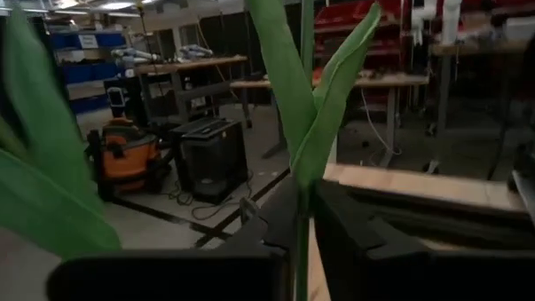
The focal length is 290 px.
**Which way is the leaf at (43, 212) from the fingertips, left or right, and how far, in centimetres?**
7.7 centimetres left.

